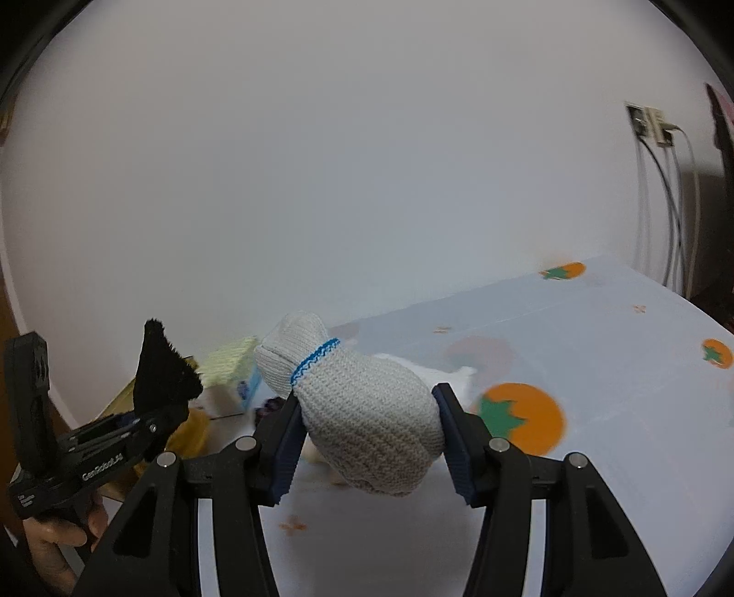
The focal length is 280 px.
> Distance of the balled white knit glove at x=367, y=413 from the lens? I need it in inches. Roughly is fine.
I'd say 4 in.
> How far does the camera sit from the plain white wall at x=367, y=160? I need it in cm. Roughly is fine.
Depth: 40 cm.
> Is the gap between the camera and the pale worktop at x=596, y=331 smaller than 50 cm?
yes
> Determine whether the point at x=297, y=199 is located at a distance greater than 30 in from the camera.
no
